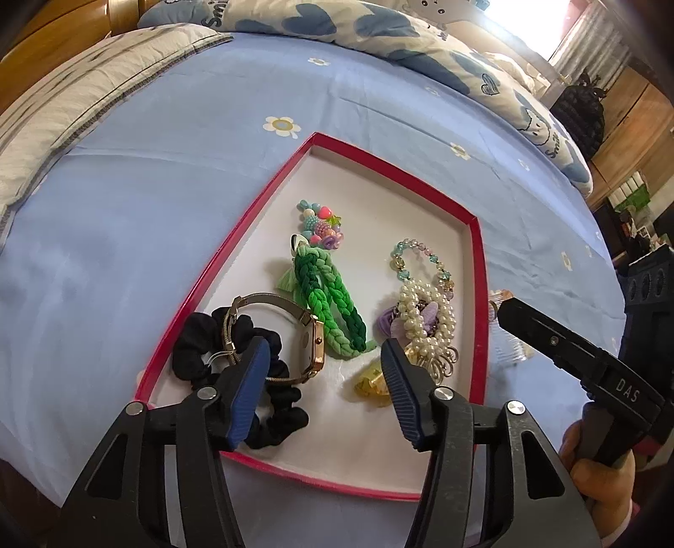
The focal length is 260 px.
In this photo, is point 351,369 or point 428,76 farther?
point 428,76

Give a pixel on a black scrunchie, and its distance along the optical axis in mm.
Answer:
(202, 350), 126 mm

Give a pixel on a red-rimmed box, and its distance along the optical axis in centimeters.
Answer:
(474, 269), 23.4 centimeters

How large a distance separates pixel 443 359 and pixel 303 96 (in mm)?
387

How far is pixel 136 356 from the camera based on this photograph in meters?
0.128

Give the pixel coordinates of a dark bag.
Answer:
[577,113]

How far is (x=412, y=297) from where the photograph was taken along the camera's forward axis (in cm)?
17.7

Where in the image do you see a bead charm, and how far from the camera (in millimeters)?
[322, 225], 198 millimeters

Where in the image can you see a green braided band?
[332,312]

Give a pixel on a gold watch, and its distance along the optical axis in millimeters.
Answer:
[314, 345], 145 millimeters

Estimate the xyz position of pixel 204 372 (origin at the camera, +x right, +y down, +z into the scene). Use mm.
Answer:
(-64, 51, 122)

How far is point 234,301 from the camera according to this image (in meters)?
0.145

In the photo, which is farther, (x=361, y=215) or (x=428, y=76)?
(x=428, y=76)

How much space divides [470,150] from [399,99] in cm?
17.4

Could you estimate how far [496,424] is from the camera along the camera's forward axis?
62mm

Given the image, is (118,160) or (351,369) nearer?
(351,369)

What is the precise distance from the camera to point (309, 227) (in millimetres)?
204

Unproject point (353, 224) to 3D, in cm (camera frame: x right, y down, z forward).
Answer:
(2.5, -4.8, 23.2)

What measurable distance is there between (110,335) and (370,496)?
0.190 meters

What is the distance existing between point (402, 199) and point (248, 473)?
285mm

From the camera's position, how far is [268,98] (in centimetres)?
30.0

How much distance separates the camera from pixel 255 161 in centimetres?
23.5

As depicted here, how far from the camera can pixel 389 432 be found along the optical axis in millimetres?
153
